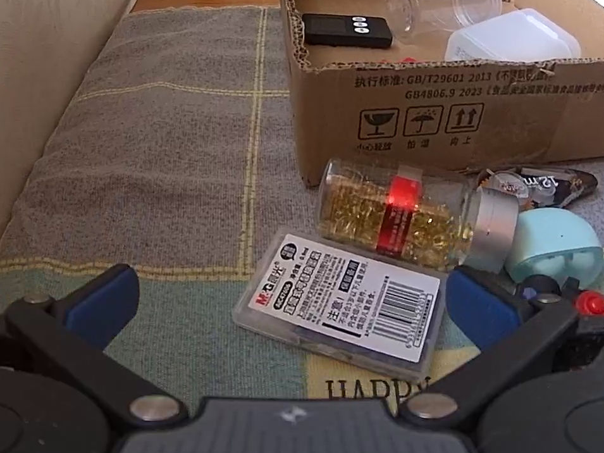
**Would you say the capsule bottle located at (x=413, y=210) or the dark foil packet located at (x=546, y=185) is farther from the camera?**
dark foil packet

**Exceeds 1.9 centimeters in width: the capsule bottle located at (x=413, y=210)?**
yes

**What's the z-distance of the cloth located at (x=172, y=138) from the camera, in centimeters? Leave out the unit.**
28.9

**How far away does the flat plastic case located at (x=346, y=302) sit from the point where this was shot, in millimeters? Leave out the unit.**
199

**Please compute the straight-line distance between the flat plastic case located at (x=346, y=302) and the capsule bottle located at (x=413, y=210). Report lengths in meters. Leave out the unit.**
0.050

